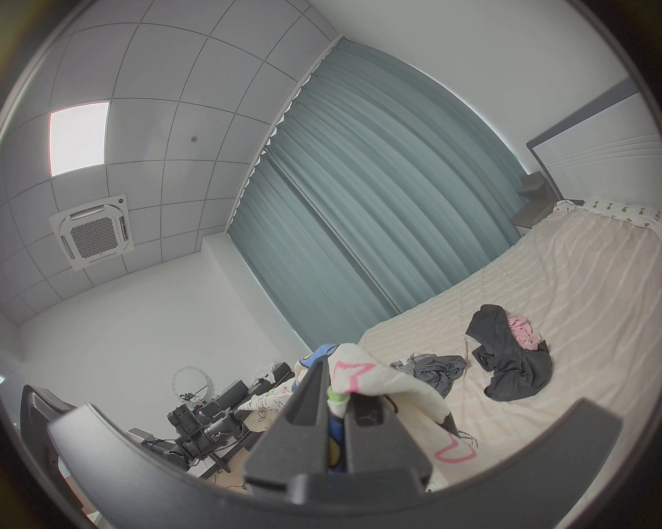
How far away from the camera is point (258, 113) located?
1.541 meters

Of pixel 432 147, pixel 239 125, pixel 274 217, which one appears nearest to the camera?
pixel 432 147

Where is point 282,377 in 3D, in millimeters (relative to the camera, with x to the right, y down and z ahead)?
(-661, 1558, 2175)

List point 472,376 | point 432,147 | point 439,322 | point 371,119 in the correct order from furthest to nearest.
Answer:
1. point 371,119
2. point 432,147
3. point 439,322
4. point 472,376

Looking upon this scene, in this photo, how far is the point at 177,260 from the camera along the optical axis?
2.403 metres

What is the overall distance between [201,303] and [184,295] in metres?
0.298

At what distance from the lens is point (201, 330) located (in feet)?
7.003

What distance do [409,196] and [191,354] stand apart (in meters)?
3.145

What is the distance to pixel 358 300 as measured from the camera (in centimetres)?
194.9

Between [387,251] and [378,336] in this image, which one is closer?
[378,336]

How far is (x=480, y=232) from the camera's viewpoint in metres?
1.172

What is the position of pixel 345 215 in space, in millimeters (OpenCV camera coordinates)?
(148, -490, 1730)

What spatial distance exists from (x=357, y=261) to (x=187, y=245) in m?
2.716

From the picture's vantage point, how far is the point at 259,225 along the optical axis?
2.429 m

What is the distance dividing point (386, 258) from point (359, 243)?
30.3cm

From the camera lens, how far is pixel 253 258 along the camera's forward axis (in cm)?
271.4

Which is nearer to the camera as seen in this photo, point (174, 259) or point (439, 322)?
point (439, 322)

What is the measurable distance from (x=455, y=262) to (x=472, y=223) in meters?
0.352

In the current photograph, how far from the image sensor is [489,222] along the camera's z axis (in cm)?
111.4

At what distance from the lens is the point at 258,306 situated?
101.81 inches

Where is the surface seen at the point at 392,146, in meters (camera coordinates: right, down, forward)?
(0.533, -1.016, 1.314)

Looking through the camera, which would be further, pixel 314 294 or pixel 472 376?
pixel 314 294

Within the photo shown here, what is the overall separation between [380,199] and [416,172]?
39.5cm
